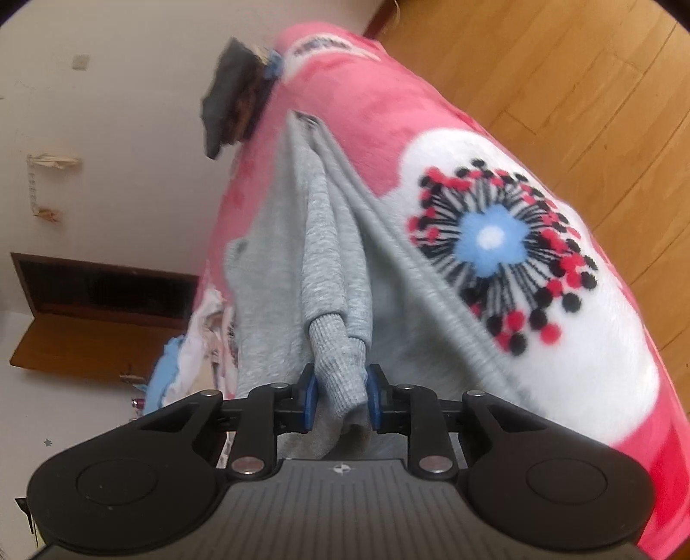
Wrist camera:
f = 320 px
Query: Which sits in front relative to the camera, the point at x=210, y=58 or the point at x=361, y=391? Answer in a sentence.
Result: The point at x=361, y=391 is closer.
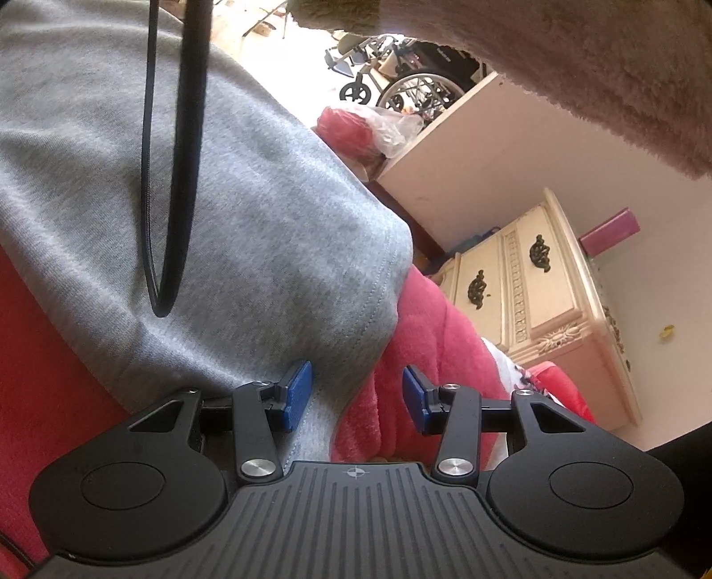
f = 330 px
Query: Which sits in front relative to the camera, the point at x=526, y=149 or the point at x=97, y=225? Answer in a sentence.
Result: The point at x=97, y=225 is closer.
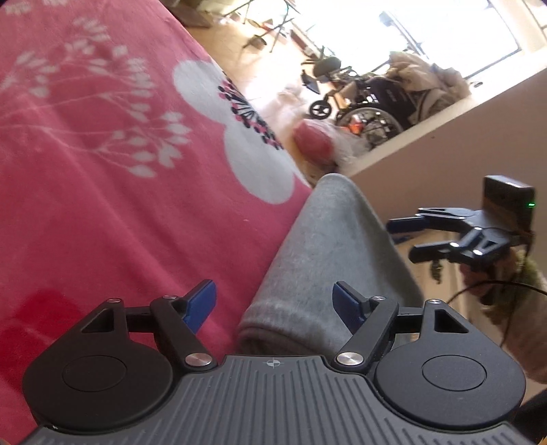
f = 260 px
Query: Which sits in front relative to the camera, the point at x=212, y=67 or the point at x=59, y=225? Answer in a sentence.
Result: The point at x=59, y=225 is closer.
